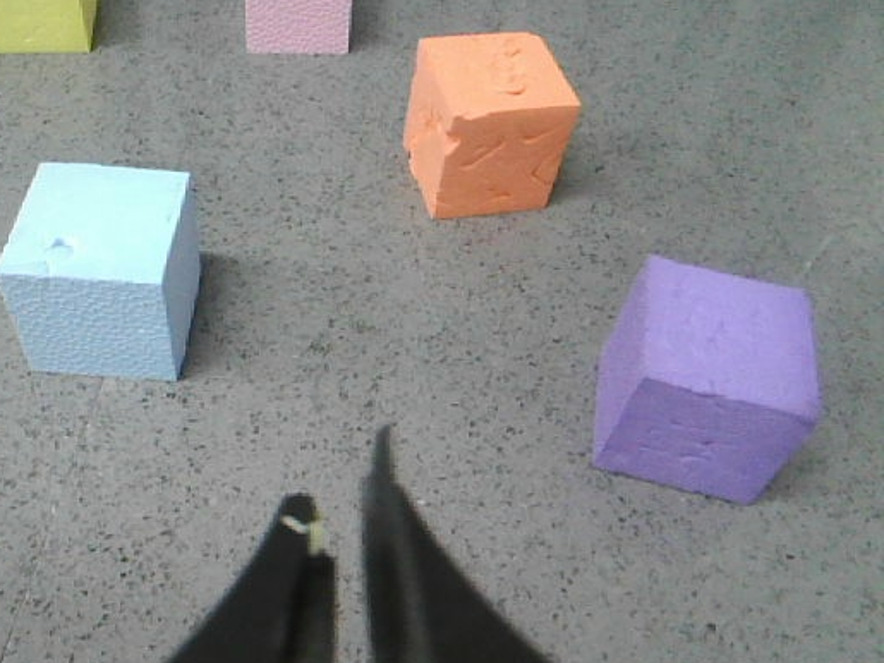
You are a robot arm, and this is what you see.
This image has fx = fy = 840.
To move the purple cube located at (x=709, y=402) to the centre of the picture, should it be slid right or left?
left

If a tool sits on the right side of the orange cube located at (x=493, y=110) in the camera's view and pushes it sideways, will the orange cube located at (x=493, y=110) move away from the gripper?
no

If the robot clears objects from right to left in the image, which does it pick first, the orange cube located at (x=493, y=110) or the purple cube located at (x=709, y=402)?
the purple cube

